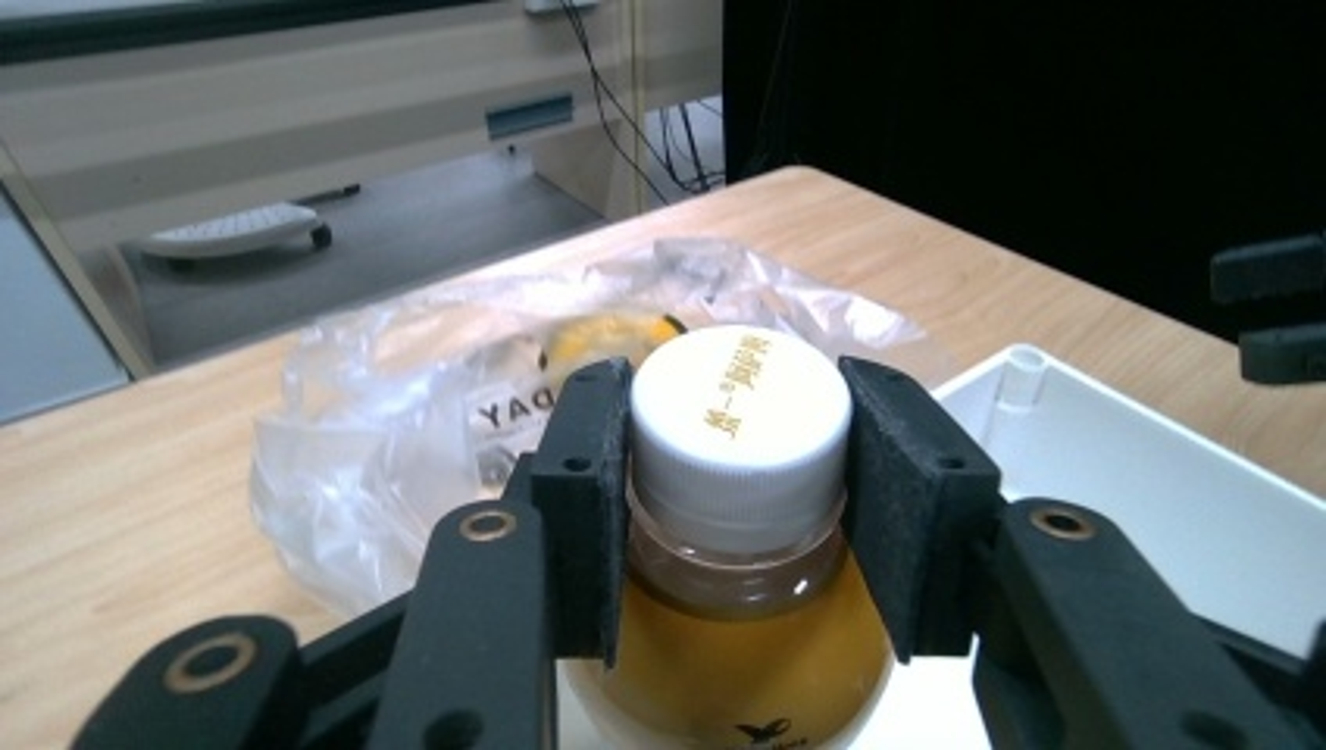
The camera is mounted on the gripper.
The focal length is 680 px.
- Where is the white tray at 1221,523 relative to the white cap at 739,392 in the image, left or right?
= right
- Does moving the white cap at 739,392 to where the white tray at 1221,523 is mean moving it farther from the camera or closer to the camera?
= farther
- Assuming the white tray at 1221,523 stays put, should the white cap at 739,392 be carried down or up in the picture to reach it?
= down
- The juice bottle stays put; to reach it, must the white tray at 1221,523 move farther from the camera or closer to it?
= closer
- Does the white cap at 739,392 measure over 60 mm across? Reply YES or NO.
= NO
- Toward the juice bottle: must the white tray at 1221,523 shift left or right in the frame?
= left
